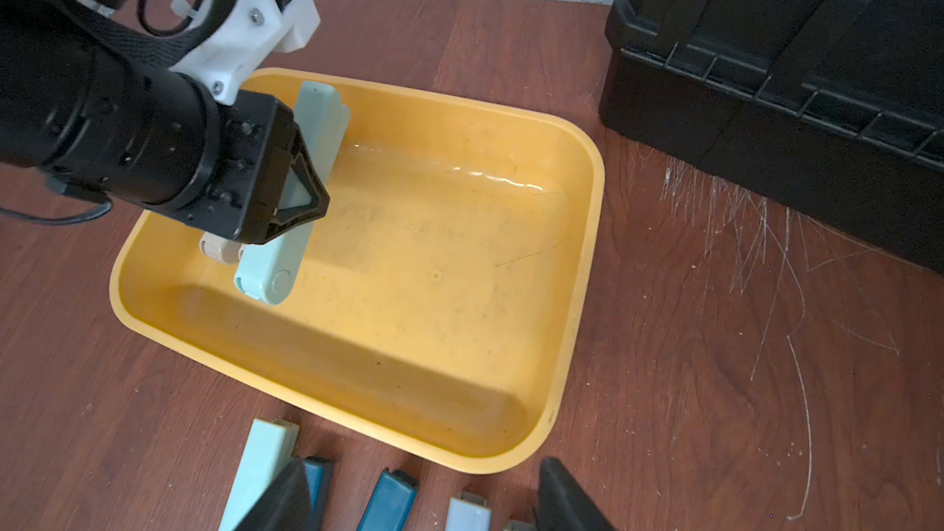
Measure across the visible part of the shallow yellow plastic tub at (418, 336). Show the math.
True span ≈ 24.9 cm
Edge pixels: (308, 410), (432, 93)
Span in the image = √((432 - 308)² + (410 - 93)²) = 340 px
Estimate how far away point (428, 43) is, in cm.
46.2
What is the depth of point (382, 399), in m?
0.313
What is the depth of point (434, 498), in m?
0.286
